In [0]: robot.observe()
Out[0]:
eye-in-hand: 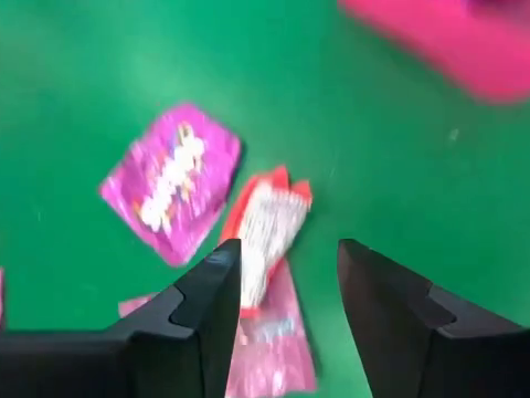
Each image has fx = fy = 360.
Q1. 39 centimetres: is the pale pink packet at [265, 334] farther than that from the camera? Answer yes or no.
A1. no

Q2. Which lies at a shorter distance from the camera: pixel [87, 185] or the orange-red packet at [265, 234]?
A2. the orange-red packet at [265, 234]

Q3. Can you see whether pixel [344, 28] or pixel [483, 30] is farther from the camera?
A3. pixel [344, 28]

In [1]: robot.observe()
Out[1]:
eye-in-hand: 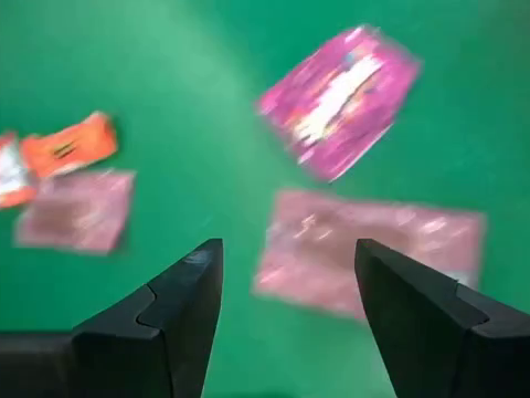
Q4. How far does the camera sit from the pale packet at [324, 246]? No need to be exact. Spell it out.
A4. twenty centimetres

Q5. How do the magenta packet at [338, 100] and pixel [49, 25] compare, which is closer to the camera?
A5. the magenta packet at [338, 100]

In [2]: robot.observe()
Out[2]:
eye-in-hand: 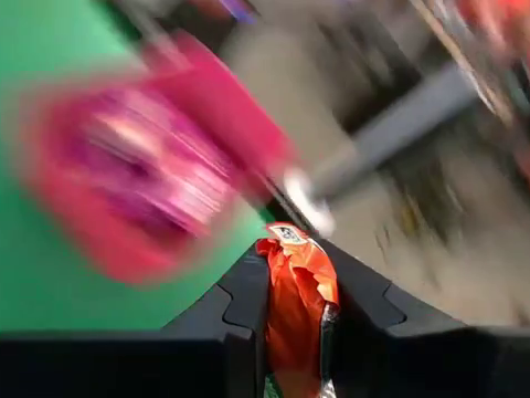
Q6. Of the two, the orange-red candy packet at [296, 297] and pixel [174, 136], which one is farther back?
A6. pixel [174, 136]

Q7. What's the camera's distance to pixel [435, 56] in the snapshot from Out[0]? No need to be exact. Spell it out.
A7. sixteen centimetres

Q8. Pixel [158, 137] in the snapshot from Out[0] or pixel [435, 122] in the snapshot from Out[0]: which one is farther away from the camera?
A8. pixel [158, 137] in the snapshot from Out[0]

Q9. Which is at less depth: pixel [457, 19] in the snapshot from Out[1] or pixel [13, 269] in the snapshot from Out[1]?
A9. pixel [457, 19] in the snapshot from Out[1]

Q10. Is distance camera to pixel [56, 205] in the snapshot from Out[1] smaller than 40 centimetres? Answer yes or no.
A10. yes

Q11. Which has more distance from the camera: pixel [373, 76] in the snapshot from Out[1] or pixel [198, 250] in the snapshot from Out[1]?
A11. pixel [373, 76] in the snapshot from Out[1]

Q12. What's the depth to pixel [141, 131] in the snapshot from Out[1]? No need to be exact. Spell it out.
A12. twenty-seven centimetres

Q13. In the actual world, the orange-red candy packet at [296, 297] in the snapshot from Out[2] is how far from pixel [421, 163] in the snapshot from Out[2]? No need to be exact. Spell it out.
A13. three hundred two centimetres

